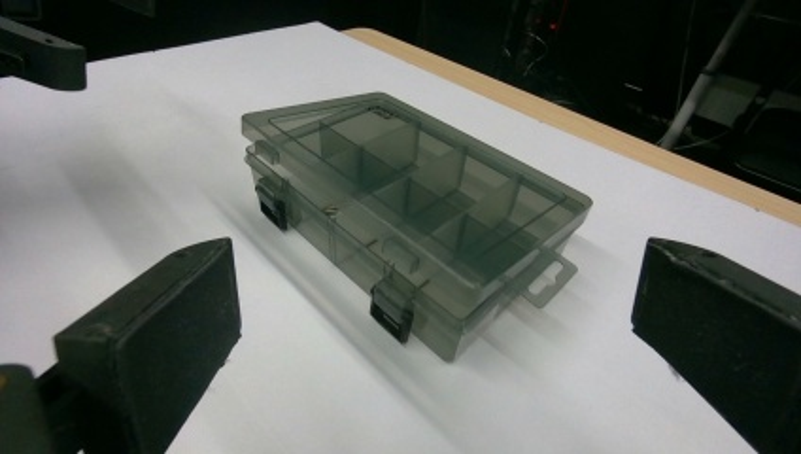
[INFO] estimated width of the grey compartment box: 20.6 cm
